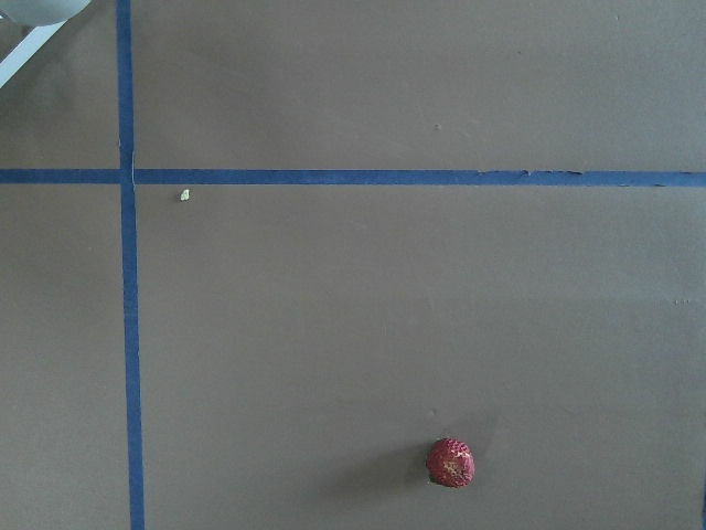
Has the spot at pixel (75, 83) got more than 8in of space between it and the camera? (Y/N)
Y

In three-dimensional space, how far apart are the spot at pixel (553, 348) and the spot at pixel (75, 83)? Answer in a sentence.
From the spot at pixel (553, 348) to the spot at pixel (75, 83) it is 14.2in.

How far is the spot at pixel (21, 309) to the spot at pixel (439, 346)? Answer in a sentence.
The spot at pixel (439, 346) lies at a distance from the spot at pixel (21, 309) of about 11.2in.

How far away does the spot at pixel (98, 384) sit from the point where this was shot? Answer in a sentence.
From where the picture was taken, the spot at pixel (98, 384) is about 13.8in away.

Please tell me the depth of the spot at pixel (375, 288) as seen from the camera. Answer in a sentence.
Measured from the camera, the spot at pixel (375, 288) is 13.5in away.

